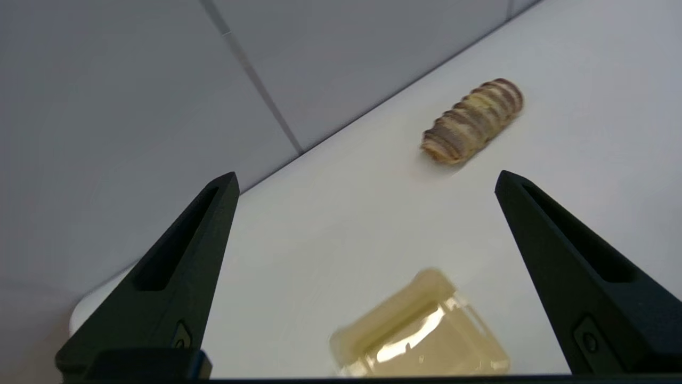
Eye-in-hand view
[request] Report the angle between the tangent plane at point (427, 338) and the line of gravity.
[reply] approximately 87 degrees
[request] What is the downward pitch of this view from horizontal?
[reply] approximately 58 degrees
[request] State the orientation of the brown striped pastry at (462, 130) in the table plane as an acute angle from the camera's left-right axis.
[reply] approximately 38 degrees
